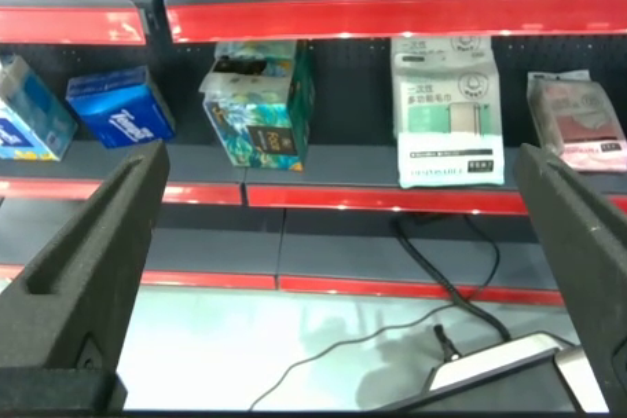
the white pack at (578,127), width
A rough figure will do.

~128 mm

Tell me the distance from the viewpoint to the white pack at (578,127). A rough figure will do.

~769 mm

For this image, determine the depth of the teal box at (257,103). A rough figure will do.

~655 mm

